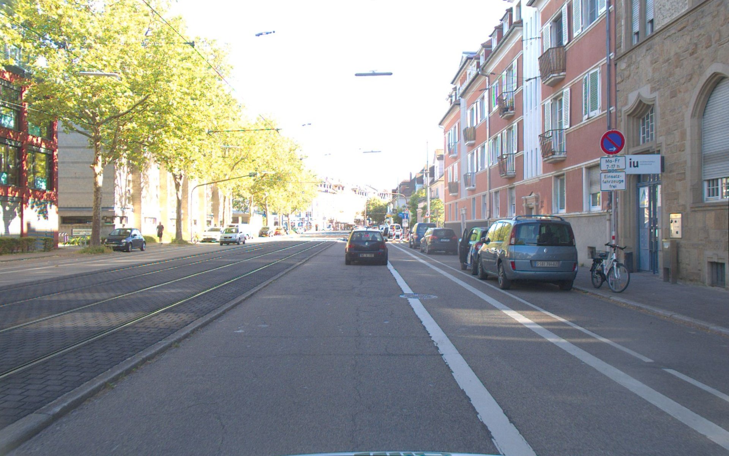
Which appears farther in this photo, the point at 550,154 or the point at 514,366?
the point at 550,154

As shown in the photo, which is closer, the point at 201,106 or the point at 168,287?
the point at 168,287

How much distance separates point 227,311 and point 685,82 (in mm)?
12393

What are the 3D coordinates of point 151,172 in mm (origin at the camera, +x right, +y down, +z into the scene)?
(-21343, -4839, 59820)

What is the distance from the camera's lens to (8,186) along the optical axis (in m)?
36.0

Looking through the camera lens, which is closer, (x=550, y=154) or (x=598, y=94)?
(x=598, y=94)

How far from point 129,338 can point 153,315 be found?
6.38ft

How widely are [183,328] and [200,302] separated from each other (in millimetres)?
2767

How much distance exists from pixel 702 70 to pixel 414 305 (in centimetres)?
898

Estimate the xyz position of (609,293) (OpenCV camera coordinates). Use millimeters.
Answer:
(5486, 1505, 14082)

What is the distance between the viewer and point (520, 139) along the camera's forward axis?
3141 cm

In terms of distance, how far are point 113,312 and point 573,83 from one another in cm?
1923

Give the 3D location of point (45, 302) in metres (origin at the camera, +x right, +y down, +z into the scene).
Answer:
(-5.84, 1.34, 11.03)

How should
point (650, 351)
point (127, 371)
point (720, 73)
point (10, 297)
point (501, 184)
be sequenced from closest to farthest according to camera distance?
point (127, 371), point (650, 351), point (10, 297), point (720, 73), point (501, 184)

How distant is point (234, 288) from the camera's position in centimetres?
1391

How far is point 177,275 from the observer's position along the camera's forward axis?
17.6 meters

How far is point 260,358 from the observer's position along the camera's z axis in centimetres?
707

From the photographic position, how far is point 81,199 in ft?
167

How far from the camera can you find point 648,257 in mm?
18261

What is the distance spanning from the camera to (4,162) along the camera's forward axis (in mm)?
35919

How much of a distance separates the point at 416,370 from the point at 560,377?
1.50 metres

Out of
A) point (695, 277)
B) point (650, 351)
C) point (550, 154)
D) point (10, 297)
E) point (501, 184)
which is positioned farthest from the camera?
point (501, 184)

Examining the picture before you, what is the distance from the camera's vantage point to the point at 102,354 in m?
6.72
